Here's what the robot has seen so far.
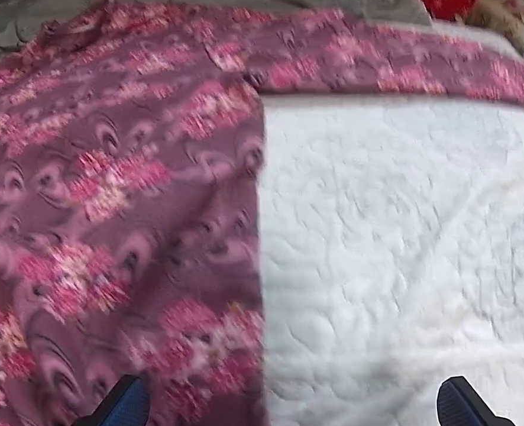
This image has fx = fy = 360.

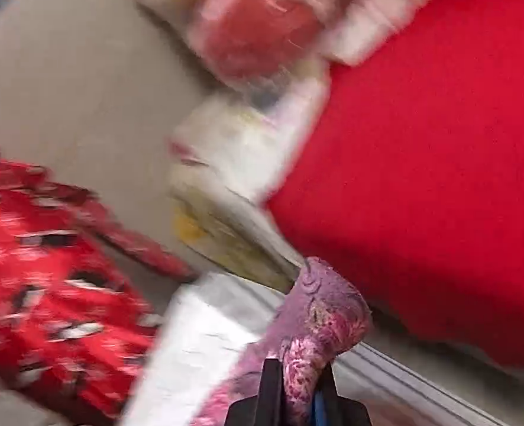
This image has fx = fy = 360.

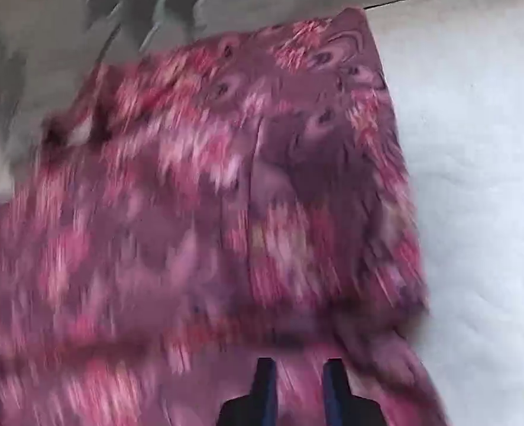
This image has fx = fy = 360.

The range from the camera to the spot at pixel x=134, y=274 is 8 inches.
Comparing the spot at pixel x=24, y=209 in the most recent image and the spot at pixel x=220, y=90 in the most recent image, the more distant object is the spot at pixel x=24, y=209 in the most recent image.
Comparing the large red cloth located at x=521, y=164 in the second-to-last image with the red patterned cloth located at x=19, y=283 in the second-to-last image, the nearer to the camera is the large red cloth.
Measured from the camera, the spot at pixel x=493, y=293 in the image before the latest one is 6 inches away.
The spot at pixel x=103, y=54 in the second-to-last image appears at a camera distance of 22 inches.
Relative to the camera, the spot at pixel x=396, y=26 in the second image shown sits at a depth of 12 inches.
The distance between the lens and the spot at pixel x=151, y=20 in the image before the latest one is 23 inches.
